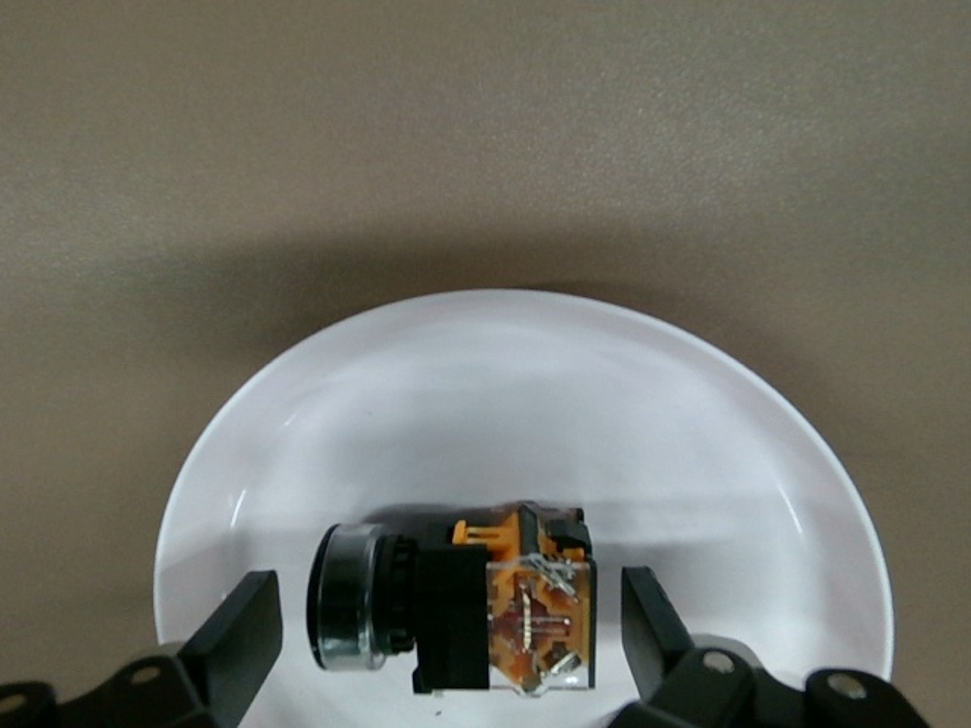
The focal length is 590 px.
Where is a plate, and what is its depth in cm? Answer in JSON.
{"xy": [466, 398], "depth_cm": 14.8}
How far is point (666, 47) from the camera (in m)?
0.13
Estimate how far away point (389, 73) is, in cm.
13.6
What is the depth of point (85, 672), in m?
0.18
